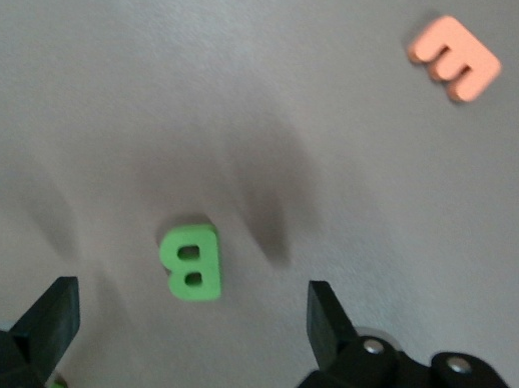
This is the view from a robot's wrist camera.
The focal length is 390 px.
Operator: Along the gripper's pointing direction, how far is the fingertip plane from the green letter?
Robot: 0.005 metres.
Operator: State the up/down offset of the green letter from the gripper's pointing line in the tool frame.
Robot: Up 0.018 metres.
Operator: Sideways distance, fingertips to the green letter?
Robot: Left 0.002 metres.
